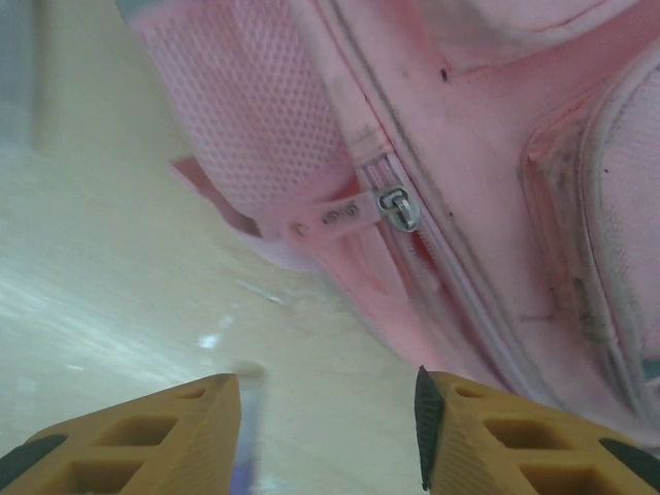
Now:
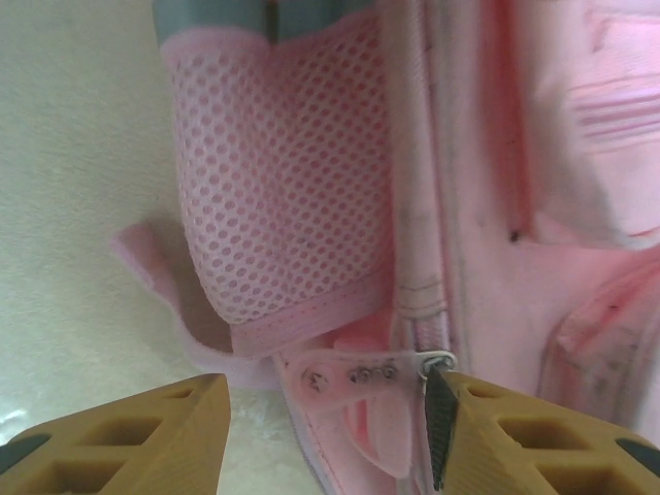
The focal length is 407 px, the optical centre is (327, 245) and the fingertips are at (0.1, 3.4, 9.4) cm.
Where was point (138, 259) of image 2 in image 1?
[187, 176]
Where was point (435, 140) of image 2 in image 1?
[324, 17]
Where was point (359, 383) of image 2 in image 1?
[330, 223]
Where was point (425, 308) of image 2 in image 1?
[369, 155]
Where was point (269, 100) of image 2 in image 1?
[214, 42]
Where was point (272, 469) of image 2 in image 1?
[344, 336]
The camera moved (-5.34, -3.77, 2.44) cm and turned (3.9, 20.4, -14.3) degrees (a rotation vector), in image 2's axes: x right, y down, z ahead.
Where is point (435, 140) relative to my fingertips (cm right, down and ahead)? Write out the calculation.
In image 1: (324, 17)
Lens distortion: small
With the camera's turn undone = (324, 17) rotated by (-3.9, -20.4, 14.3) degrees = (232, 32)
Disparity in x = 232 − 435 = -203 px
Pixels from centre = 232 − 327 = -95 px
Depth = (focal length × move right − pixels from centre × move ahead) ÷ disparity = (407 × (-5.34) − (-95) × 2.44) ÷ (-203) = (-2173.38 − (-231.8)) ÷ (-203) = -1941.58 ÷ (-203) = 9.6 cm
Right of the camera = (x − centre x) × depth ÷ focal length = (435 − 327) × 9.6 ÷ 407 = 2.5 cm
Down from the camera = (y − centre y) × depth ÷ focal length = (140 − 245) × 9.6 ÷ 407 = -2.5 cm
From the fingertips = (right, down, depth) − fingertips = (2.5, -2.5, 9.6) − (0.1, 3.4, 9.4) = (2.4, -5.9, 0.2) cm
If I closed now, would that point be between the fingertips? no
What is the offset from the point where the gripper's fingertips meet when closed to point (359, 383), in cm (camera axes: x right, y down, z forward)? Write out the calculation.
In image 1: (330, 223)
Lens distortion: small
With the camera's turn undone = (330, 223) rotated by (-3.9, -20.4, 14.3) degrees = (183, 233)
Disparity in x = 183 − 359 = -176 px
Pixels from centre = 183 − 327 = -144 px
Depth = (focal length × move right − pixels from centre × move ahead) ÷ disparity = (407 × (-5.34) − (-144) × 2.44) ÷ (-176) = (-2173.38 − (-351.36)) ÷ (-176) = -1822.02 ÷ (-176) = 10.4 cm
Right of the camera = (x − centre x) × depth ÷ focal length = (359 − 327) × 10.4 ÷ 407 = 0.8 cm
Down from the camera = (y − centre y) × depth ÷ focal length = (383 − 245) × 10.4 ÷ 407 = 3.5 cm
From the fingertips = (right, down, depth) − fingertips = (0.8, 3.5, 10.4) − (0.1, 3.4, 9.4) = (0.7, 0.1, 1.0) cm
If I closed now, would that point be between the fingertips? maybe
